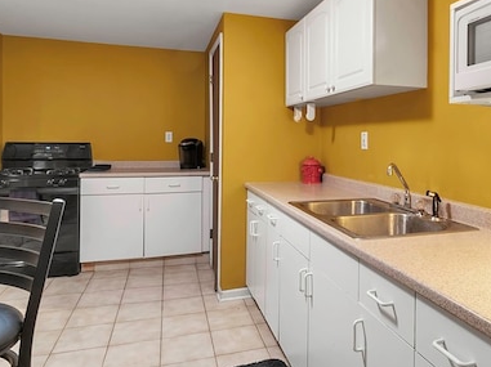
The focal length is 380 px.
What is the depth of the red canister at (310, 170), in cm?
303.9
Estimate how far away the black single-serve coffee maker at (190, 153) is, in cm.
407.6
